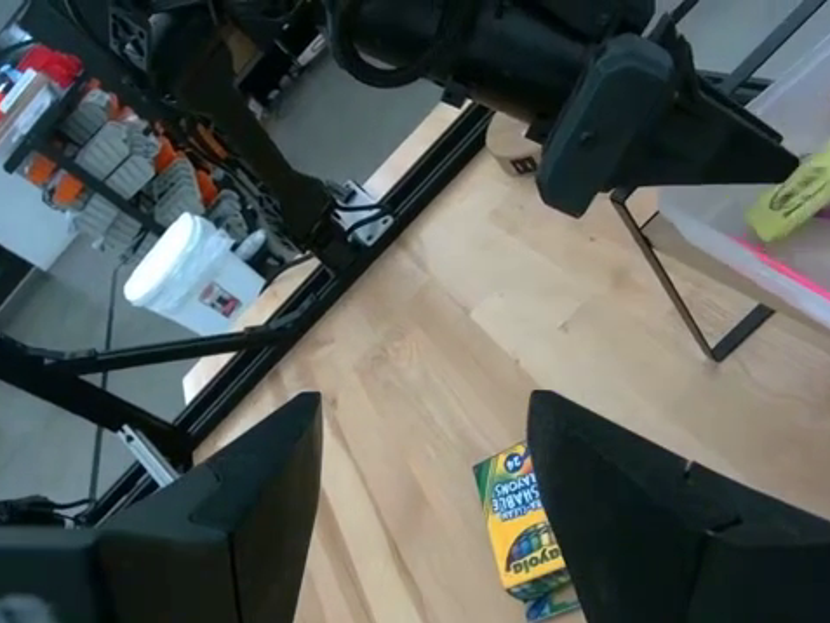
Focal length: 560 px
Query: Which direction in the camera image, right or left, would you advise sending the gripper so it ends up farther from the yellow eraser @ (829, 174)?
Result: left
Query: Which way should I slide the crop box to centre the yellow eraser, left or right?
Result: right
